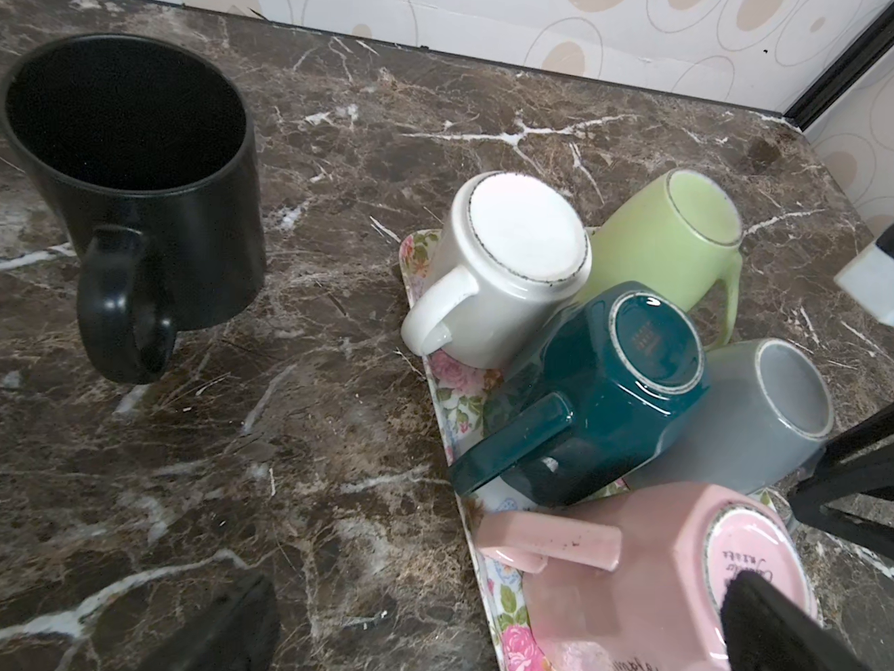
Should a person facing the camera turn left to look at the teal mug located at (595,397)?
yes
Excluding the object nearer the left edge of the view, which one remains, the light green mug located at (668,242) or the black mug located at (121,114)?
the light green mug
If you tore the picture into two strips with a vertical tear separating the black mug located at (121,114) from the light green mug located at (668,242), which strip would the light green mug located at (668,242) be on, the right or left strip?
right
